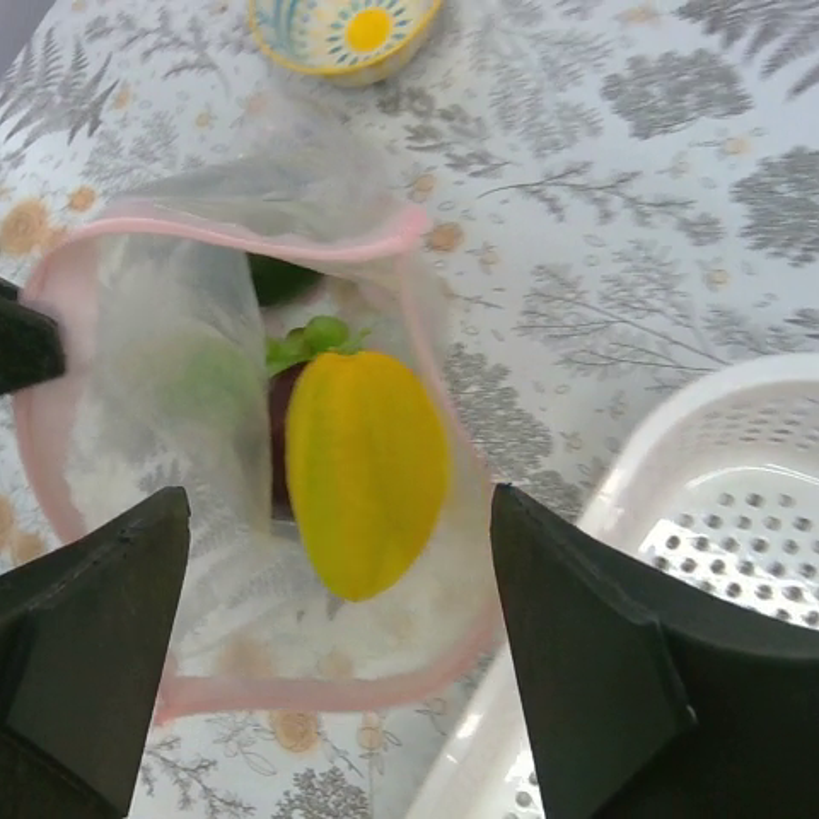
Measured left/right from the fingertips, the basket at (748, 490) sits 19.1 cm to the right.
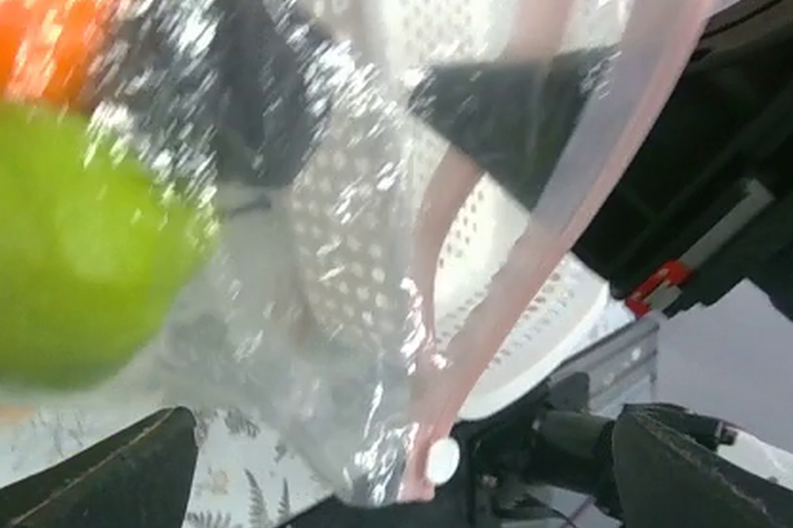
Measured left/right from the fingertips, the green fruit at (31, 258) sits 7.5 cm to the left.
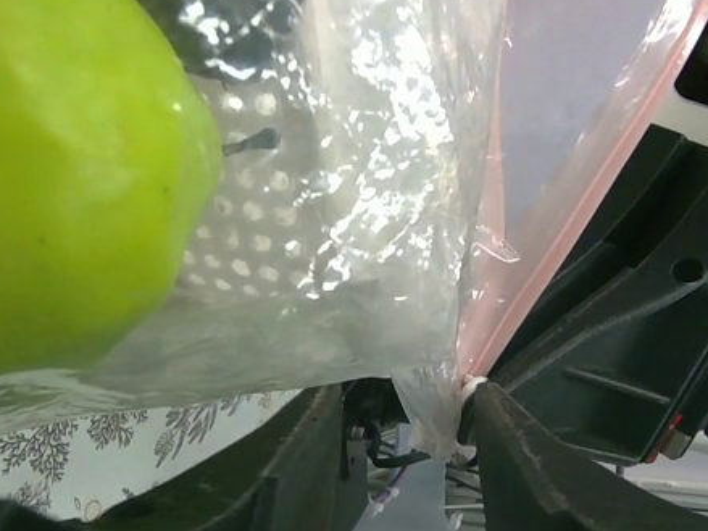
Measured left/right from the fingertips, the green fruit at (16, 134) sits 3.8 cm to the left.
